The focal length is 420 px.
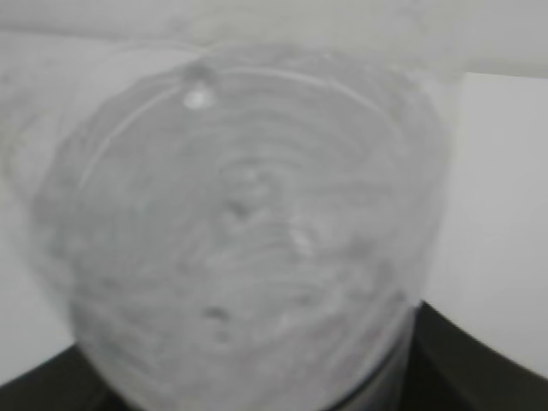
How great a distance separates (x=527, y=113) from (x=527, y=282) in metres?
0.146

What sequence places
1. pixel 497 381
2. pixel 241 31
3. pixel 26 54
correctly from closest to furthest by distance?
pixel 497 381
pixel 241 31
pixel 26 54

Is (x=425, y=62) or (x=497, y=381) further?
(x=425, y=62)

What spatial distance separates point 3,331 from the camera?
221 millimetres

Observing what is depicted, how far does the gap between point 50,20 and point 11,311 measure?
0.477 m

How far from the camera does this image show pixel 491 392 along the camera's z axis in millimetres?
65

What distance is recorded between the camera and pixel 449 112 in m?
0.308

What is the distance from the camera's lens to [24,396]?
0.062 metres

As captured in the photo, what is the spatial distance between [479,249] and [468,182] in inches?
2.04

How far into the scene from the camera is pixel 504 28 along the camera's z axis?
12.70 inches

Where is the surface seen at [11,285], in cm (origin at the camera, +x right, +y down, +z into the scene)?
(-15.4, 5.5, 24.6)

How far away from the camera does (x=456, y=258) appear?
211 mm

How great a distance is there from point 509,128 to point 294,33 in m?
0.219

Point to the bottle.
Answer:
(249,223)

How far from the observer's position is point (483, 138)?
278 millimetres

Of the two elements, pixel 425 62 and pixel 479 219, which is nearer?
pixel 479 219

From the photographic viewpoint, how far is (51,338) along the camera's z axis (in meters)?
0.213

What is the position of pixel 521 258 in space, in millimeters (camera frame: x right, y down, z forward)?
(119, 33, 205)
